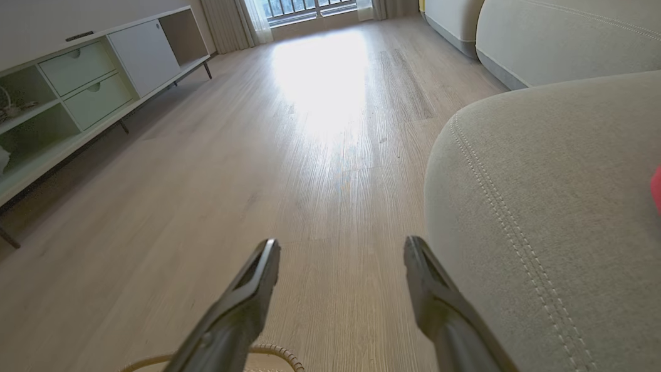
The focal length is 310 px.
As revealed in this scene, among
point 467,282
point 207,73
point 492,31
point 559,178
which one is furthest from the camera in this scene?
point 207,73

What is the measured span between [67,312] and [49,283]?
0.18 meters

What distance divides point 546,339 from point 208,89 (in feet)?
7.73

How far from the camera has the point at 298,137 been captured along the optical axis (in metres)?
1.27

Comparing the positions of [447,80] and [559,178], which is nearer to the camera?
[559,178]

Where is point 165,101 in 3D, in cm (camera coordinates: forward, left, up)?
(220.4, 115.1, 58.7)

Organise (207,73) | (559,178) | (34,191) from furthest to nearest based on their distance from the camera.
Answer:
(207,73), (34,191), (559,178)

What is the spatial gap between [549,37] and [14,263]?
1.73 m

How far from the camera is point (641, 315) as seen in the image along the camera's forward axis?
15.2 cm

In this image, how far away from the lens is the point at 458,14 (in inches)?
60.24

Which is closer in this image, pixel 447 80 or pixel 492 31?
pixel 492 31

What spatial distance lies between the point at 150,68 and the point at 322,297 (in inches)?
65.96

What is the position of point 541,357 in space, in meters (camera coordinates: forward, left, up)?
(0.180, -0.129, -0.105)

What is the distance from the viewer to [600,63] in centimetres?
64.2

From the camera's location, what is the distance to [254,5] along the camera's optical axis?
10.066ft

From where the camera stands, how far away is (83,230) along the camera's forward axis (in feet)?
3.40

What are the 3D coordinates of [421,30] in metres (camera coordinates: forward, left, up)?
(2.308, -0.677, 1.146)

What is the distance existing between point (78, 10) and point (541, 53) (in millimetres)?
2204

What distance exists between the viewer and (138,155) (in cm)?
146.9

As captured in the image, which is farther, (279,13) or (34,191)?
(279,13)

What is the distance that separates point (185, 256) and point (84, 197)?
2.431 ft

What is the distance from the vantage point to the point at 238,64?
2667 millimetres

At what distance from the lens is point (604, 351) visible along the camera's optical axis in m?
0.15
